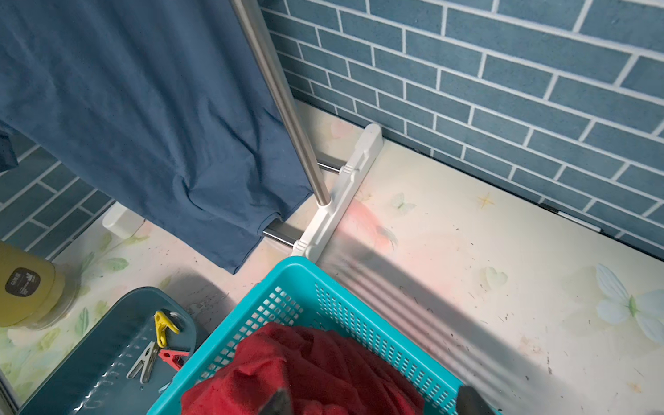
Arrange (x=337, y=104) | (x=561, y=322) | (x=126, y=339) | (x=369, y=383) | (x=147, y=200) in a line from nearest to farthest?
(x=369, y=383) → (x=561, y=322) → (x=126, y=339) → (x=147, y=200) → (x=337, y=104)

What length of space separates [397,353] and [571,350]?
0.254m

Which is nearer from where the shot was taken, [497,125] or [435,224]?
[497,125]

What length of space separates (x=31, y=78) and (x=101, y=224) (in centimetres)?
31.3

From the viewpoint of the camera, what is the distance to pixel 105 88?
18.61 inches

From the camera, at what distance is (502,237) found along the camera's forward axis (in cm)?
46.9

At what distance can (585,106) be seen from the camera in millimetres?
345

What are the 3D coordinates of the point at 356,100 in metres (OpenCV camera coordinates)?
(0.054, -0.203, 0.629)

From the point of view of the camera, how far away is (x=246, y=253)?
55.1 centimetres

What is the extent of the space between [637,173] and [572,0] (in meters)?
0.225

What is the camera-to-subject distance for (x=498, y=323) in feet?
1.333

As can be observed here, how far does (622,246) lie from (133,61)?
771 mm

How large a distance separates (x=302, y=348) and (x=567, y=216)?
1.534 feet

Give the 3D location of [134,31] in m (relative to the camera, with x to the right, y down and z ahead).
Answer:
(-0.262, -0.219, 0.456)

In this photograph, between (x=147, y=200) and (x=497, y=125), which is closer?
(x=497, y=125)

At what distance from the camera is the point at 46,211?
65.9cm

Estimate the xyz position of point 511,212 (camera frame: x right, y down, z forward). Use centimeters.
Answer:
(31.2, 0.9, 48.7)

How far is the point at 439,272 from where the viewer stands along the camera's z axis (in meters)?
0.464

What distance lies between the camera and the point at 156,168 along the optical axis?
0.567 metres

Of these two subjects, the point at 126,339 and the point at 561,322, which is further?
the point at 126,339

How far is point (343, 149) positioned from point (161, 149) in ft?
1.061

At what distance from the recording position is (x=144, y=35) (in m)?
0.464

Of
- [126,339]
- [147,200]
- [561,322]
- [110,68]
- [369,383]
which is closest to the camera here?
[369,383]
